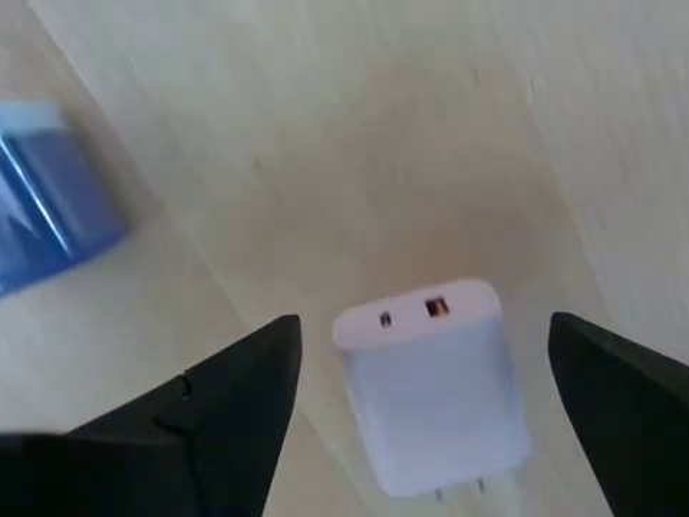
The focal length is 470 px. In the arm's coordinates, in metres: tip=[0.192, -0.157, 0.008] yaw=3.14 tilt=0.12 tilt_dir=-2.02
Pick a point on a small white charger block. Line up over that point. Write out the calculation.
Small white charger block: pixel (431, 381)
Going straight down, the gripper lands at: (432, 335)
Offset right in the image ≈ -0.001 m
Offset up in the image ≈ -0.010 m
Image right, in the arm's axes = (cos(yaw), sin(yaw)) = (cos(3.14), sin(3.14)) = (-1.000, 0.002)
Image up, in the arm's axes = (-sin(yaw), cos(yaw)) = (-0.002, -1.000)
Move = offset right * image right + offset up * image up = -0.001 * (-1.000, 0.002) + (-0.010) * (-0.002, -1.000) = (0.001, 0.010) m
New position = tip + move = (0.192, -0.157) + (0.001, 0.010) = (0.193, -0.147) m
Distance to move = sqrt(0.001^2 + 0.010^2) = 0.010 m
Lined up before moving (within 0.02 m)? 0.010 < 0.02, so yes
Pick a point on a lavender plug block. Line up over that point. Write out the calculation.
Lavender plug block: pixel (16, 201)
Going straight down, the gripper lands at: (432, 335)
Offset right in the image ≈ -0.085 m
Offset up in the image ≈ 0.033 m
Image right, in the arm's axes = (cos(yaw), sin(yaw)) = (cos(3.14), sin(3.14)) = (-1.000, 0.002)
Image up, in the arm's axes = (-sin(yaw), cos(yaw)) = (-0.002, -1.000)
Move = offset right * image right + offset up * image up = -0.085 * (-1.000, 0.002) + 0.033 * (-0.002, -1.000) = (0.085, -0.033) m
New position = tip + move = (0.192, -0.157) + (0.085, -0.033) = (0.277, -0.190) m
Distance to move = sqrt(0.085^2 + (-0.033)^2) = 0.091 m
Lined up before moving (within 0.02 m)? 0.091 >= 0.02, so no
